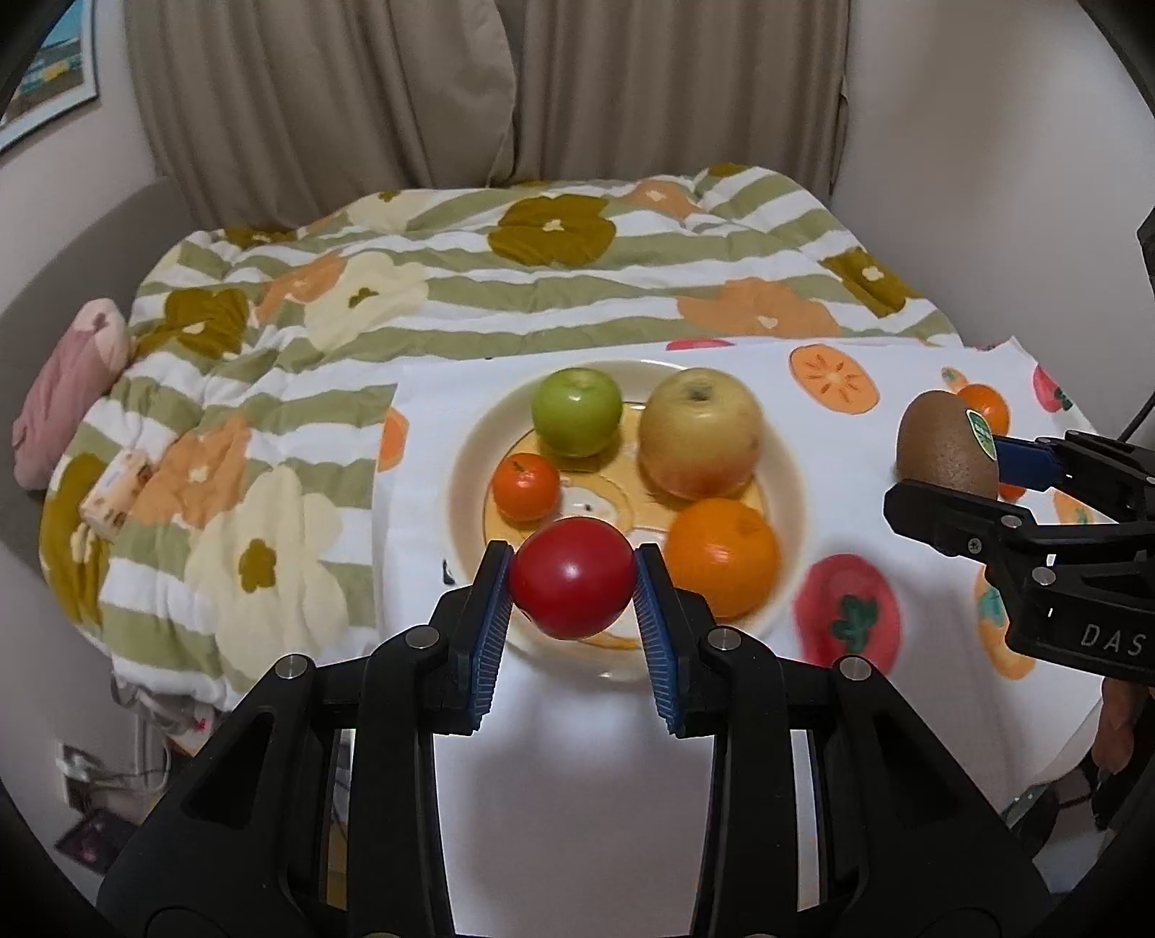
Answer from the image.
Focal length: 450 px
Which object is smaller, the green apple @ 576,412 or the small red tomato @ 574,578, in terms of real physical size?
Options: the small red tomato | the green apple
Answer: the small red tomato
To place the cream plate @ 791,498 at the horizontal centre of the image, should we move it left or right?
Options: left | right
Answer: left
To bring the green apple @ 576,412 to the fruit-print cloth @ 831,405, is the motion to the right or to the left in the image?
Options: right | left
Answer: right
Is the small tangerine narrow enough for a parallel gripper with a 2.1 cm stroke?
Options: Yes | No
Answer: No
